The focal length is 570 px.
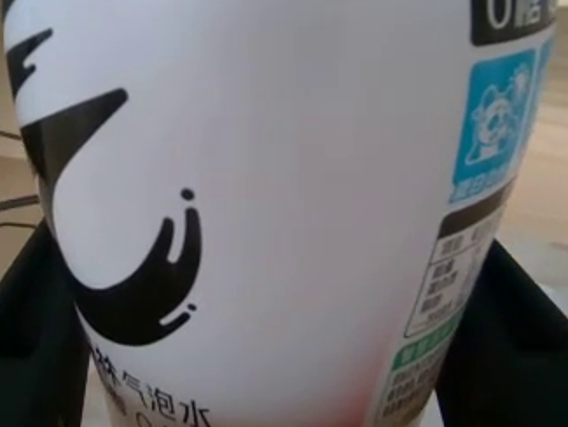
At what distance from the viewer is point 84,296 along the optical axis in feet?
0.246

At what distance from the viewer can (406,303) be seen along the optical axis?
0.072 meters

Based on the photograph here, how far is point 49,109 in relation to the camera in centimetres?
6.2

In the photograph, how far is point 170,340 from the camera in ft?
0.230

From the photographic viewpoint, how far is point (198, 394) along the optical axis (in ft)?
0.241

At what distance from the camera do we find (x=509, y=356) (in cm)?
8.5

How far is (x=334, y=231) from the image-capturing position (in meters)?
0.063

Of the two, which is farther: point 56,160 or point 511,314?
point 511,314

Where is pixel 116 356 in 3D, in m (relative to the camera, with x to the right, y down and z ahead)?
(-0.023, 0.019, 0.076)

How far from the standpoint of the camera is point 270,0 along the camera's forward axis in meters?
0.052

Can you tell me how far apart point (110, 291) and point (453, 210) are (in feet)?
0.137

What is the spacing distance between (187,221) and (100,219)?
0.45 inches

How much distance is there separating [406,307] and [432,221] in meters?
0.012

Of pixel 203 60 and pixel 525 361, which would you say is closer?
pixel 203 60

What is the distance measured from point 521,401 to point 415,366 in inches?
0.53

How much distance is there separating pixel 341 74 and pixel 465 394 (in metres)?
0.061

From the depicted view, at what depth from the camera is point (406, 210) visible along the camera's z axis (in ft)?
0.211

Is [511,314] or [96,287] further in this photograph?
[511,314]

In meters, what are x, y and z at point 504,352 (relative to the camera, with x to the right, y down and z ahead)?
(0.031, 0.020, 0.086)

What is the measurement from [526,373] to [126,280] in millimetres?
55

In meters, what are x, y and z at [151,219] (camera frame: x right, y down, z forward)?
(-0.015, 0.001, 0.063)
